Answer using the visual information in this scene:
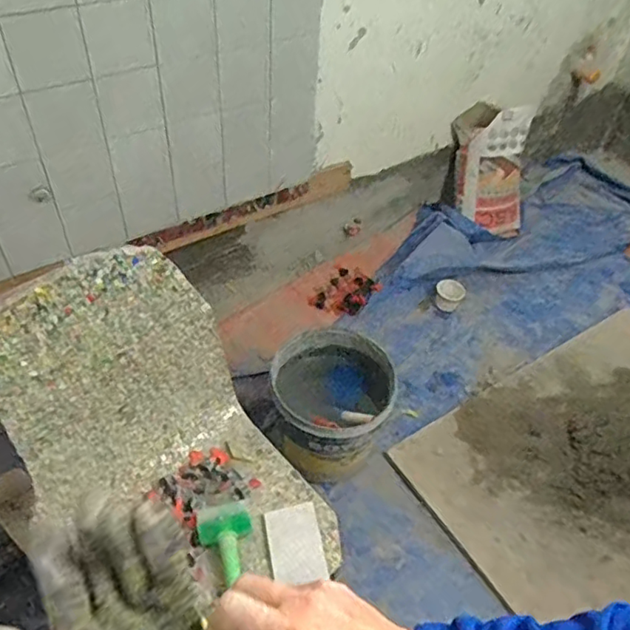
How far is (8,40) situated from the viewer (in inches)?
41.95

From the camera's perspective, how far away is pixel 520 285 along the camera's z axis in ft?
6.697

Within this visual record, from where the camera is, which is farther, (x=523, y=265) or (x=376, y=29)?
(x=523, y=265)

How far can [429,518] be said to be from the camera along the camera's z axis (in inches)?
59.22

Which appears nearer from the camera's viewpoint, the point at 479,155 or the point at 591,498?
the point at 591,498

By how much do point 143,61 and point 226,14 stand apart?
0.207 meters

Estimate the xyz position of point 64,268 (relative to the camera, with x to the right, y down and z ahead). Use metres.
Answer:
(-0.379, -0.070, 0.884)

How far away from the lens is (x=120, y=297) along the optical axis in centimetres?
96.3

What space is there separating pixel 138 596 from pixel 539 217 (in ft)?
7.462

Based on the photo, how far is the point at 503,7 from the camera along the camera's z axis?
5.405 feet

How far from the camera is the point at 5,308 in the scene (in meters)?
0.849

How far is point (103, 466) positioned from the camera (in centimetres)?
104.7

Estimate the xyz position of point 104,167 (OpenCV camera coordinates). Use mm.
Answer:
(-484, -339, 1342)

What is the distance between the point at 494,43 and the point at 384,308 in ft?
2.899

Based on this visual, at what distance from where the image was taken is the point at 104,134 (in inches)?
50.86

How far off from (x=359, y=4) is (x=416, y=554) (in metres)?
1.364

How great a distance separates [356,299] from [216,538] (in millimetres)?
1112

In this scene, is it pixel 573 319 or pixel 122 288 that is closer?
pixel 122 288

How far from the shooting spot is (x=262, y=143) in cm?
157.8

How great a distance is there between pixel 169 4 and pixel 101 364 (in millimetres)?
731

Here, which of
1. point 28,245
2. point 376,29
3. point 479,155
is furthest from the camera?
point 479,155

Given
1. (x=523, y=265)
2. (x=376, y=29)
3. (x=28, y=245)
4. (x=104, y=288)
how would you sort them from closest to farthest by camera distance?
(x=104, y=288) < (x=28, y=245) < (x=376, y=29) < (x=523, y=265)

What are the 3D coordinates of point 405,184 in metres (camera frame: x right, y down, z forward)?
(0.321, -0.462, 2.066)
